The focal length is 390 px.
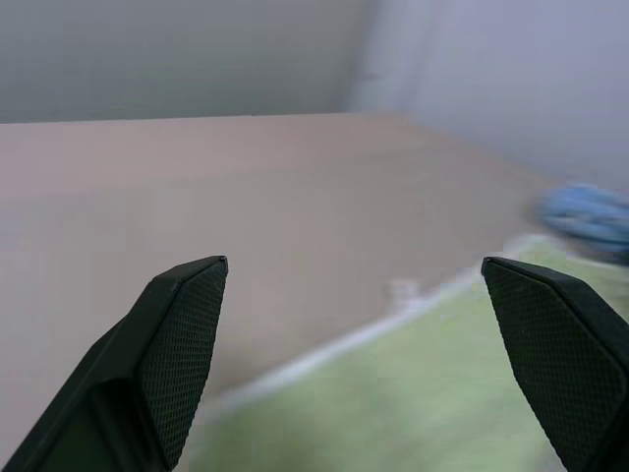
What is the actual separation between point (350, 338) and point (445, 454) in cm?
8.5

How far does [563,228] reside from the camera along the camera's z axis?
1.504 feet

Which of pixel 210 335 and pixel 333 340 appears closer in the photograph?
pixel 210 335

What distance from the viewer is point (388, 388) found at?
0.215 meters

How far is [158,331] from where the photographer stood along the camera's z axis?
0.064 meters

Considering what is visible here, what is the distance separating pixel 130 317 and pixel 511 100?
95.9 centimetres

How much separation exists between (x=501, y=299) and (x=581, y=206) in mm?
463

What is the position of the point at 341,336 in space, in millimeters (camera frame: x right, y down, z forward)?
(17, 64, 250)

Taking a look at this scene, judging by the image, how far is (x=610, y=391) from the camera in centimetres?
5.9

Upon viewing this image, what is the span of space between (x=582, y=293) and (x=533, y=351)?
16mm

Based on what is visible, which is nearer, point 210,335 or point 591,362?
point 591,362

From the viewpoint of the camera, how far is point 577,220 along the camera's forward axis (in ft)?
1.492

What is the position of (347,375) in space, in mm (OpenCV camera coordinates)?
(19, 79, 222)

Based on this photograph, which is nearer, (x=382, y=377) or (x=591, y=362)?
(x=591, y=362)

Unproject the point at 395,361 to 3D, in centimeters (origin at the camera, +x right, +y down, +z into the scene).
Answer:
(4.9, 7.5, 23.5)

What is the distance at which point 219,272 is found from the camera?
98mm

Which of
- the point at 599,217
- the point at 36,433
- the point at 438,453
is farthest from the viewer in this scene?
the point at 599,217

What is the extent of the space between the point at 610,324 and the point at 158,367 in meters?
0.076

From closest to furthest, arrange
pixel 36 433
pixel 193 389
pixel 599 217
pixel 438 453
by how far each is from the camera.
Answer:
pixel 36 433 → pixel 193 389 → pixel 438 453 → pixel 599 217

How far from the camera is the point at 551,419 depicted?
73 millimetres

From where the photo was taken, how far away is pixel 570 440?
0.223 feet

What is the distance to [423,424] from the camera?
0.649 feet

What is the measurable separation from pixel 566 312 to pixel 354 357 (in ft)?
0.582
